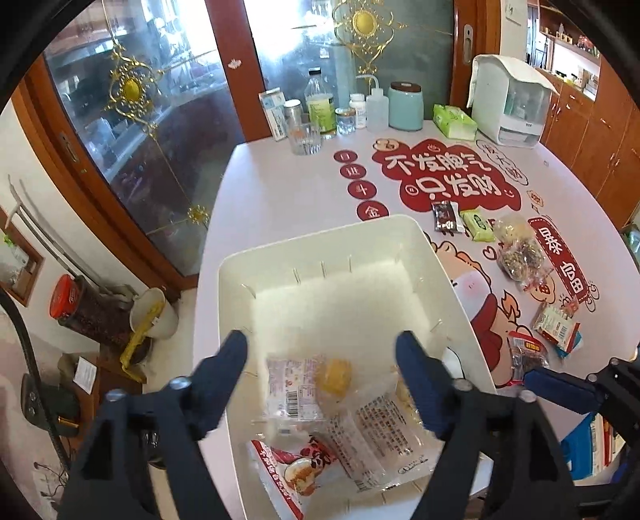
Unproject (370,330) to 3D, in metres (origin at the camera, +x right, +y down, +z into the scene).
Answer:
(0.065, 0.073, 0.297)

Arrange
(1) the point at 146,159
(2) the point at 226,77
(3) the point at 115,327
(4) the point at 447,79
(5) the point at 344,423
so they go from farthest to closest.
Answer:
1. (3) the point at 115,327
2. (1) the point at 146,159
3. (4) the point at 447,79
4. (2) the point at 226,77
5. (5) the point at 344,423

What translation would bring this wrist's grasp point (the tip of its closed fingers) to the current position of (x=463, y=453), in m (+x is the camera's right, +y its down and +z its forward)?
(0.041, 0.016, -0.085)

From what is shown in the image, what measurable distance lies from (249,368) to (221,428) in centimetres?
9.3

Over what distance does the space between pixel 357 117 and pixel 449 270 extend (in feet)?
1.628

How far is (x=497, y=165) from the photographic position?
1.553 ft

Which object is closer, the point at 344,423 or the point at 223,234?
the point at 344,423

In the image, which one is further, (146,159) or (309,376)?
(146,159)

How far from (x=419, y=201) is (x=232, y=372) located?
431 millimetres

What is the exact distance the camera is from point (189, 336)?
1106 mm

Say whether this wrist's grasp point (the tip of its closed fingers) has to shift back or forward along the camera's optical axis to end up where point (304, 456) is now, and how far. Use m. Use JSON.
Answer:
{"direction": "forward", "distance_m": 0.050}

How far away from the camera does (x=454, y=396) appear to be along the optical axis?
6.9 centimetres

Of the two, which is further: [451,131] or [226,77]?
[451,131]

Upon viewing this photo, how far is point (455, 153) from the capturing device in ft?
1.666

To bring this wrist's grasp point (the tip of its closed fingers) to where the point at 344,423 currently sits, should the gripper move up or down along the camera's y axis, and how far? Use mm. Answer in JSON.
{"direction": "down", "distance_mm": 110}

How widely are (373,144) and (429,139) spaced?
0.171 meters

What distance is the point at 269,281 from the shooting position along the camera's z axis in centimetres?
32.8

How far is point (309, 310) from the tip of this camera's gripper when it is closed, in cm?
19.3

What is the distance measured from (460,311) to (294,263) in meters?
0.204

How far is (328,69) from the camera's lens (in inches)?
20.01

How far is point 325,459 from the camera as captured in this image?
175mm

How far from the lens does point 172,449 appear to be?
4.4cm

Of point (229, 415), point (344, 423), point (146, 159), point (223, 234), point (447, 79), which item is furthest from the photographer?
point (146, 159)

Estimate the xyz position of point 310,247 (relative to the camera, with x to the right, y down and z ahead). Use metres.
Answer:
(-0.010, -0.029, 0.296)

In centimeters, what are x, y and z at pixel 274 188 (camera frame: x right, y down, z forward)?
(-9.2, -17.2, 48.6)

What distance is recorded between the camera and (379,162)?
1.639 ft

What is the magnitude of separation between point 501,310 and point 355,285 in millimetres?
224
